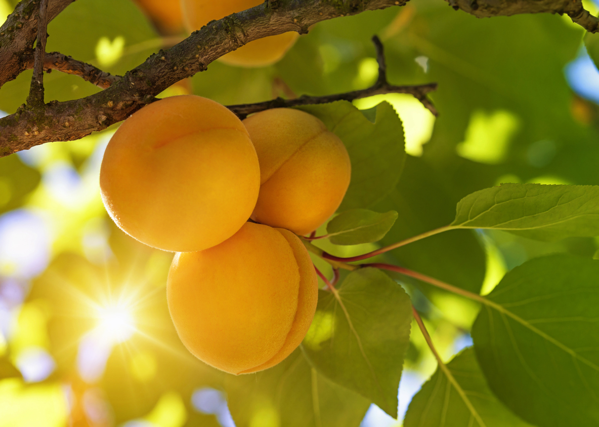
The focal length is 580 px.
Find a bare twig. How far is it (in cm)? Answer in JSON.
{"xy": [347, 97], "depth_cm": 21.4}
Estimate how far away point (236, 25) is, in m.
0.16
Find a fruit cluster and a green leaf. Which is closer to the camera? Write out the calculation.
Fruit cluster: pixel (210, 213), depth ≈ 15.1 cm
Green leaf: pixel (363, 336), depth ≈ 20.8 cm
Compare the depths: 15.1 < 20.8
Answer: fruit cluster
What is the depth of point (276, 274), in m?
0.17
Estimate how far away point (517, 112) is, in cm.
31.2
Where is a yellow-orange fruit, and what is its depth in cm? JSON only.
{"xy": [180, 174], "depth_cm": 14.9}
